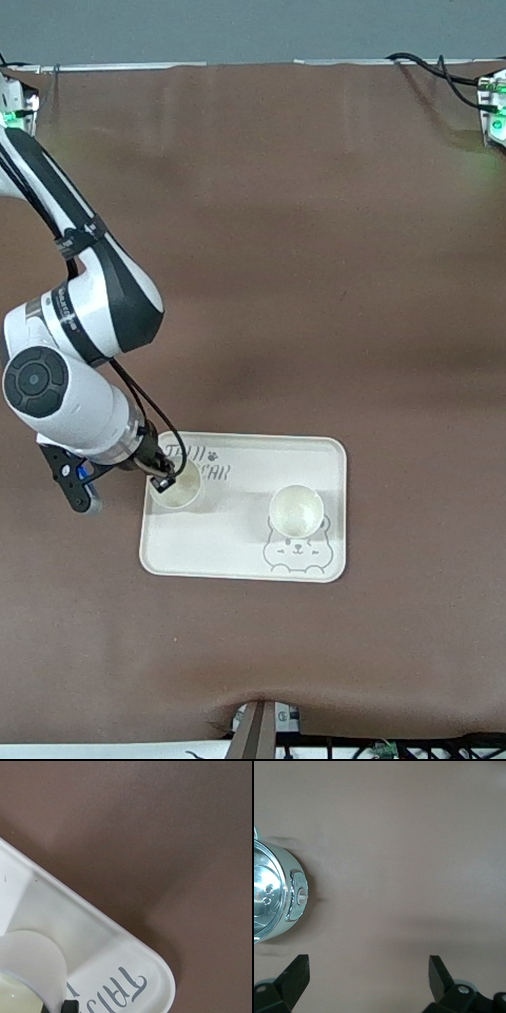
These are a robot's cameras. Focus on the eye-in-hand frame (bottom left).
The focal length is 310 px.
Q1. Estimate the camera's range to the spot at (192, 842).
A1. 20.3 centimetres

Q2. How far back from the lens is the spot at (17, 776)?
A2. 19.1 centimetres

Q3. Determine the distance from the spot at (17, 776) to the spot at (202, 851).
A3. 12.6 centimetres

